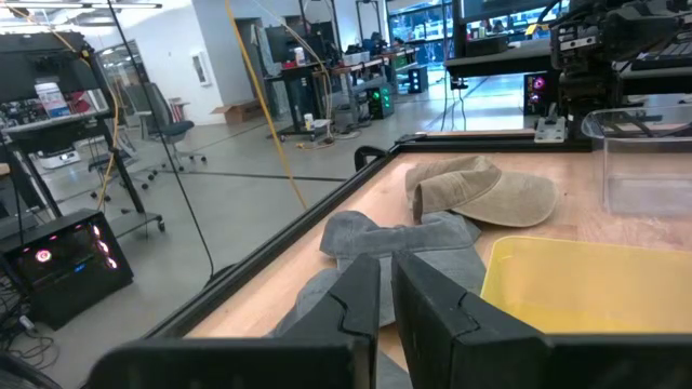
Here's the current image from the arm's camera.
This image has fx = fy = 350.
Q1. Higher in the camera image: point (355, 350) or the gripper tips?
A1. the gripper tips

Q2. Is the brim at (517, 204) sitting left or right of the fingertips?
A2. right

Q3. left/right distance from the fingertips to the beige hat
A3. right: 0.139 meters

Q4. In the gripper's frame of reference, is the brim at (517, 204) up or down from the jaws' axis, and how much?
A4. down: 0.113 meters

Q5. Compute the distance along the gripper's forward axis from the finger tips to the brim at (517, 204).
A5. 0.342 meters

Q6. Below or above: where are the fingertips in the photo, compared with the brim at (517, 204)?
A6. below

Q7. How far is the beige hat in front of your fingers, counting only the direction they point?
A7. 0.346 meters

